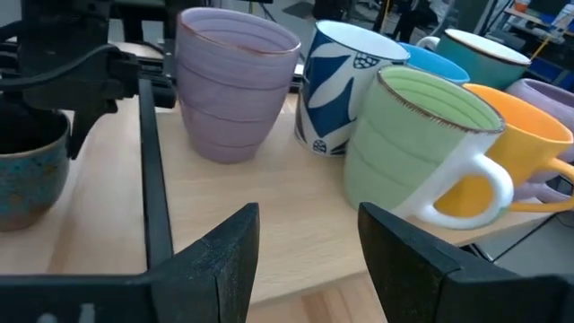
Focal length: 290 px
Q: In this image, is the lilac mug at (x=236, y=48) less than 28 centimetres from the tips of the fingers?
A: Yes.
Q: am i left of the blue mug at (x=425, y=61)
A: Yes.
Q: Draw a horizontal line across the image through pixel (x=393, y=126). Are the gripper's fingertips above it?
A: No.
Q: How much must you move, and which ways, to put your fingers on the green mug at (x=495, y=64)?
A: 20.4 centimetres right, 4.7 centimetres up and 21.5 centimetres forward.
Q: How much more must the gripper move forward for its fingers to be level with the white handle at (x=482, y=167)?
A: 7.3 centimetres.
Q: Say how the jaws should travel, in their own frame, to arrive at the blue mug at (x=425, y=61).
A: 14.8 centimetres right, 4.8 centimetres up and 25.0 centimetres forward.
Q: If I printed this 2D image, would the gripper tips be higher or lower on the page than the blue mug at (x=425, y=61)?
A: Lower.
